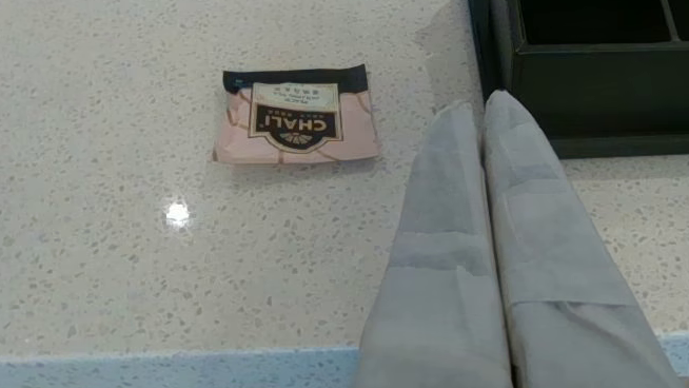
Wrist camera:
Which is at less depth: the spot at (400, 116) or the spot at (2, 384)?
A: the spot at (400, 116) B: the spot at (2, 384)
B
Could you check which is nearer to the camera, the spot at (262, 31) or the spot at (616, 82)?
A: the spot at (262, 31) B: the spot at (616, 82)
B
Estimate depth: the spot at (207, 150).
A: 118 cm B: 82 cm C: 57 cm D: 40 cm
D
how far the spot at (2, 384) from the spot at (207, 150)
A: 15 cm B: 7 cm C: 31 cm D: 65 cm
A
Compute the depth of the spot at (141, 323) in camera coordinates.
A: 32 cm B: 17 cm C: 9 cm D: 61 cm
A
